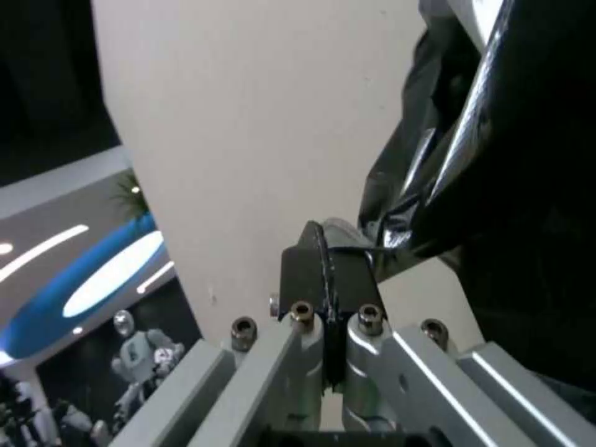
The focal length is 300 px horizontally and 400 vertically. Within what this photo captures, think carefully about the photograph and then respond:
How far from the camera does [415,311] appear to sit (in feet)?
1.93

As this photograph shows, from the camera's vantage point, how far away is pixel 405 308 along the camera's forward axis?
2.002 ft

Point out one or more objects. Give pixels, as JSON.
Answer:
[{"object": "film", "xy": [459, 162]}]

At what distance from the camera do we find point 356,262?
0.400ft

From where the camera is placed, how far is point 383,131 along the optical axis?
0.50 metres

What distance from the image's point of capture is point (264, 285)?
1.07 metres
